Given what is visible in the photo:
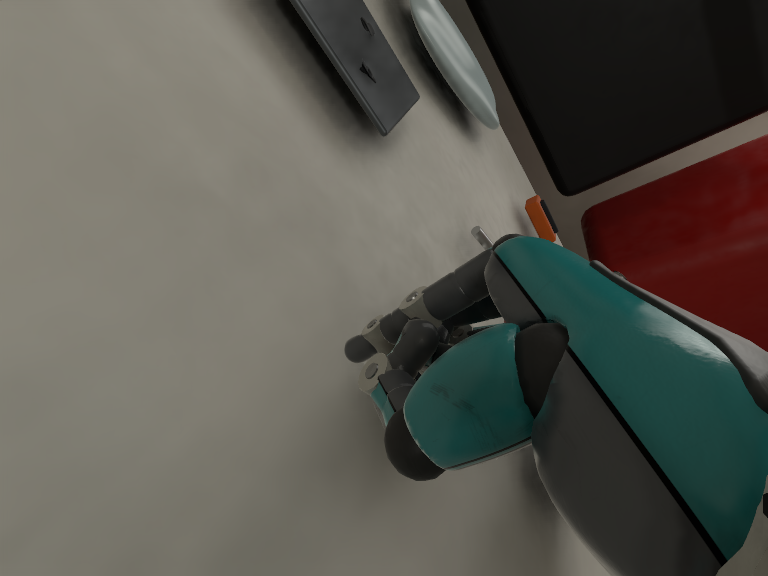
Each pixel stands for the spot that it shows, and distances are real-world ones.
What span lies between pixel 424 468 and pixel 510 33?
4.442 feet

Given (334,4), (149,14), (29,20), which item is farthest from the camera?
(334,4)

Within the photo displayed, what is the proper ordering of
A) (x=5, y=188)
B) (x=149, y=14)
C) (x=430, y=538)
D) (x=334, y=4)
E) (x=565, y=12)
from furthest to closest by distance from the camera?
(x=565, y=12) > (x=334, y=4) > (x=430, y=538) > (x=149, y=14) > (x=5, y=188)

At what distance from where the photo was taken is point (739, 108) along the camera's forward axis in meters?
1.03

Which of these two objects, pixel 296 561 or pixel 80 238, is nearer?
pixel 80 238

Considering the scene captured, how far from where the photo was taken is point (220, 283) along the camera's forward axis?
16.4 cm

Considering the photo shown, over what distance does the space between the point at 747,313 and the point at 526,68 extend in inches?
42.79

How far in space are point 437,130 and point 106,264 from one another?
44.6 cm

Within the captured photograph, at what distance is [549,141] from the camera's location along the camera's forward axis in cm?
122.6

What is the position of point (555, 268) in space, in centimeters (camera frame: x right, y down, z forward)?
(3.3, -0.4, 6.5)

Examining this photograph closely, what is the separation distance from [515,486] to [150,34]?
16.85 inches

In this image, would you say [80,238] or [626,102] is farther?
[626,102]

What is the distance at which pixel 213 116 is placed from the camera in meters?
0.19

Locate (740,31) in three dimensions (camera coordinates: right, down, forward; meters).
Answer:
(0.960, -0.691, 0.927)

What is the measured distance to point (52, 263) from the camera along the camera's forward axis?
0.12 m

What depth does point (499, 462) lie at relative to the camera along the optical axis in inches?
12.45

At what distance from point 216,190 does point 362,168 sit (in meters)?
0.15

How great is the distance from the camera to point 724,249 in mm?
1054

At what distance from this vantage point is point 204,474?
13.4cm

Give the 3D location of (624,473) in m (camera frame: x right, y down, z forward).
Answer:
(0.027, 0.021, 0.039)

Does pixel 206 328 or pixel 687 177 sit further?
pixel 687 177

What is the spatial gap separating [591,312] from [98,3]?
0.795ft

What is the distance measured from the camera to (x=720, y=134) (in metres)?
1.97
